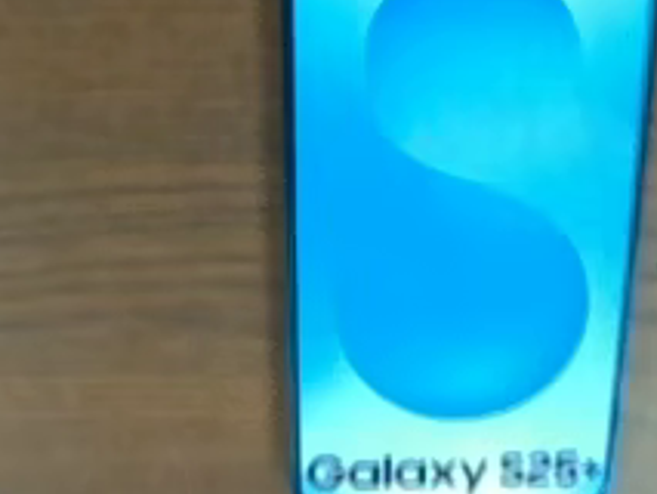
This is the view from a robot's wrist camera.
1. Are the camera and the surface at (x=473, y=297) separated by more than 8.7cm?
yes
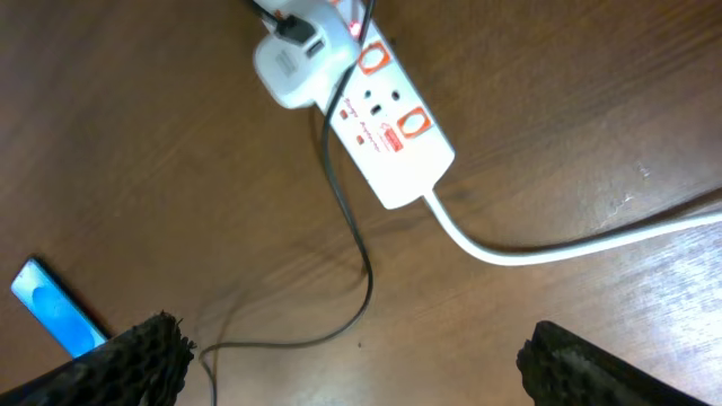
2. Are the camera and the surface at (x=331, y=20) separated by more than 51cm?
no
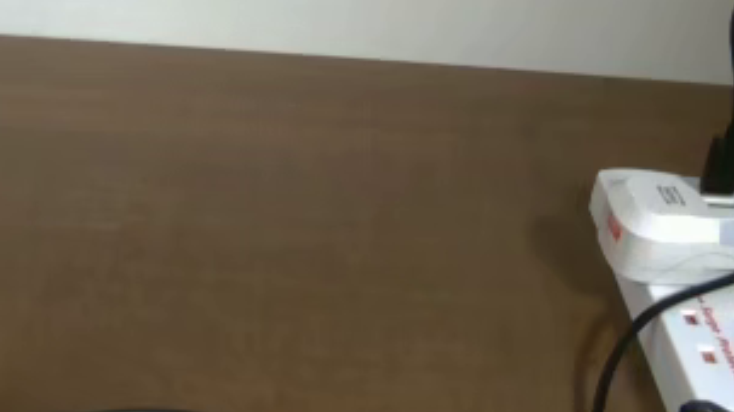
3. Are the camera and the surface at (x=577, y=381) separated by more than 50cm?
no
